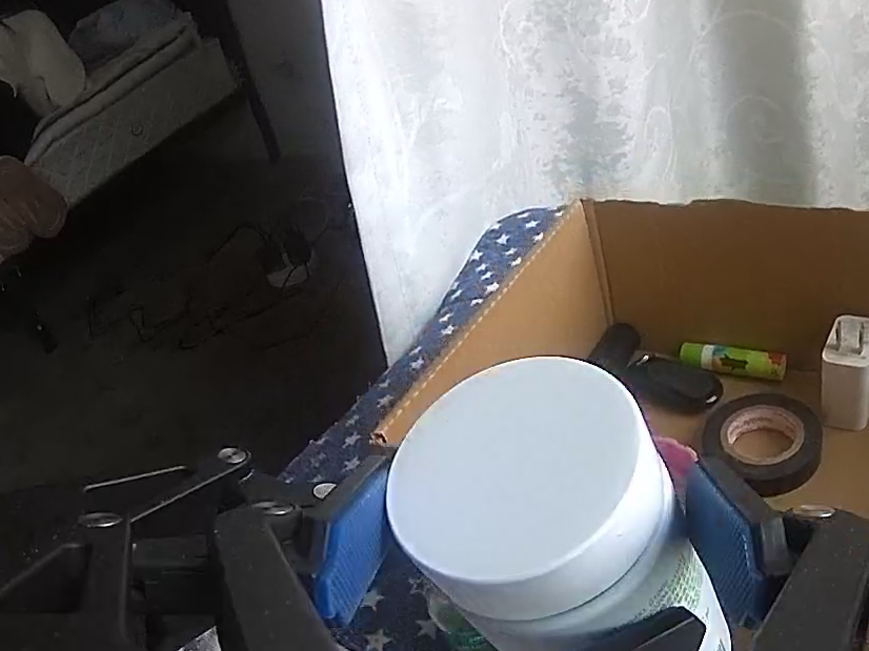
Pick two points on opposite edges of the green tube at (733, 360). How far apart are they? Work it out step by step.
Real size ≈ 6.8 cm
Endpoints: (676, 351), (786, 370)
Size in pixels = √((786 − 676)² + (370 − 351)²) = 112 px
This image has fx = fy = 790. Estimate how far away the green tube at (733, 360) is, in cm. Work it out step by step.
Depth = focal length × real size / size in pixels = 790 × 6.8 / 112 = 48.0 cm
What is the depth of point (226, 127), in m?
2.272
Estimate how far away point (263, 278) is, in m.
1.698
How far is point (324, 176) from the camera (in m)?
2.113
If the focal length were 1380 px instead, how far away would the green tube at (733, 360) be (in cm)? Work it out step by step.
Depth = focal length × real size / size in pixels = 1380 × 6.8 / 112 = 83.8 cm
